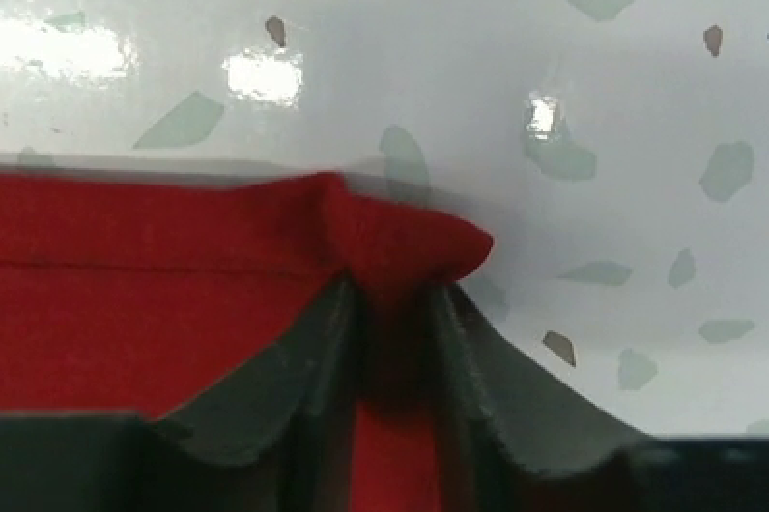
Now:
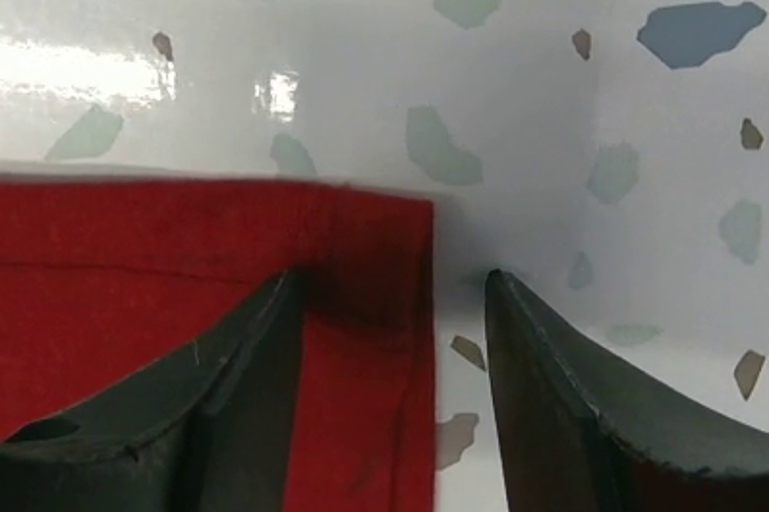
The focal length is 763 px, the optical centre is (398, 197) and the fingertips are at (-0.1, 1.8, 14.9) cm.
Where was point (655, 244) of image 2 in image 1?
[759, 241]
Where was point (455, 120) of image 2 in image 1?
[575, 116]
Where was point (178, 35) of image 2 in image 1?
[293, 20]
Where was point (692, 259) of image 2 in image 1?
out of view
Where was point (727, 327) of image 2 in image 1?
out of view
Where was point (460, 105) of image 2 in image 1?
[583, 100]
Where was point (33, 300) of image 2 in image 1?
[110, 297]
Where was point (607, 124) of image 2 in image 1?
[727, 122]
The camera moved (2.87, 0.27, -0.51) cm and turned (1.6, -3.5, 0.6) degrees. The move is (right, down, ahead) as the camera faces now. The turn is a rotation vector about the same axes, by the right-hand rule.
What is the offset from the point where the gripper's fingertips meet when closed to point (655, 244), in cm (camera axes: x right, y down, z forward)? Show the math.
Match in image 1: (759, 241)
Lens distortion: small
With the camera's turn undone = (759, 241) rotated by (-1.6, 3.5, -0.6) degrees = (819, 260)
Disparity in x = 819 - 655 = 164 px
Pixels from centre = 819 - 398 = 421 px
Depth = (focal length · move right - pixels from centre · move ahead) / disparity = (763 · 2.87 - 421 · (-0.51)) / 164 = (2189.81 - (-214.71)) / 164 = 2404.52 / 164 = 14.7 cm
Right of the camera = (x - centre x) · depth / focal length = (655 - 398) · 14.7 / 763 = 5.0 cm
Down from the camera = (y - centre y) · depth / focal length = (244 - 197) · 14.7 / 763 = 0.9 cm
From the fingertips = (right, down, depth) - fingertips = (5.0, 0.9, 14.7) - (-0.1, 1.8, 14.9) = (5.1, -0.9, -0.2) cm
Between the fingers? no
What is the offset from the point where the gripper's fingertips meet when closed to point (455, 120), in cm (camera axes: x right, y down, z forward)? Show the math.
Match in image 1: (575, 116)
Lens distortion: small
With the camera's turn undone = (575, 116) rotated by (-1.6, 3.5, -0.6) degrees = (624, 134)
Disparity in x = 624 - 455 = 169 px
Pixels from centre = 624 - 398 = 226 px
Depth = (focal length · move right - pixels from centre · move ahead) / disparity = (763 · 2.87 - 226 · (-0.51)) / 169 = (2189.81 - (-115.26)) / 169 = 2305.07 / 169 = 13.6 cm
Right of the camera = (x - centre x) · depth / focal length = (455 - 398) · 13.6 / 763 = 1.0 cm
Down from the camera = (y - centre y) · depth / focal length = (120 - 197) · 13.6 / 763 = -1.4 cm
From the fingertips = (right, down, depth) - fingertips = (1.0, -1.4, 13.6) - (-0.1, 1.8, 14.9) = (1.1, -3.2, -1.3) cm
Between the fingers? no
